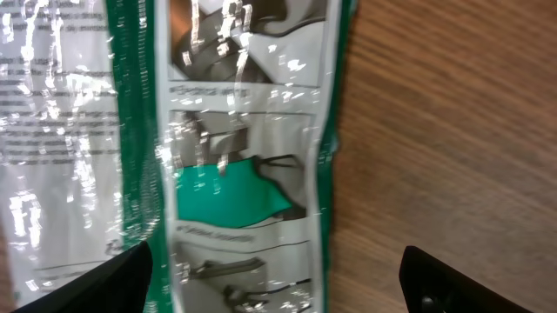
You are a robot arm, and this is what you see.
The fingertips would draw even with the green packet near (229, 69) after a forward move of 3.4cm.
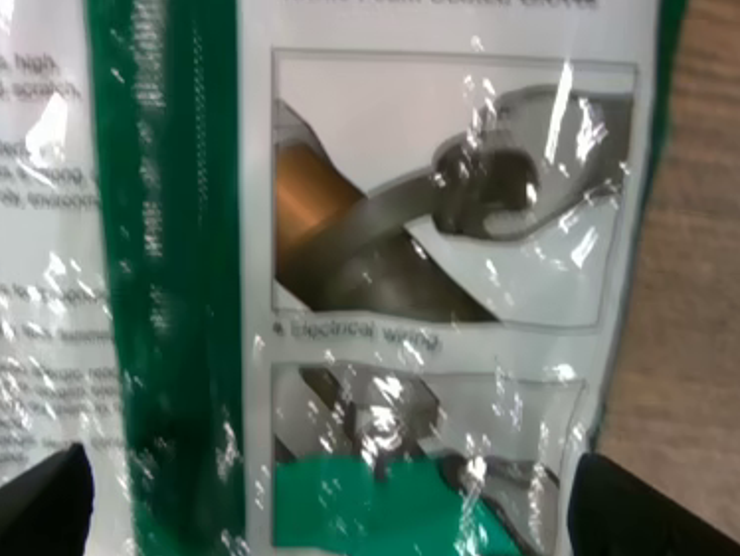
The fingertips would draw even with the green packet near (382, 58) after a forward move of 2.7cm.
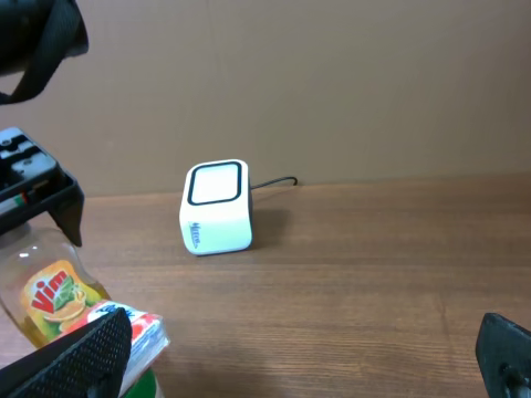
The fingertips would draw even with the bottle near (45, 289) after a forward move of 14.8cm.
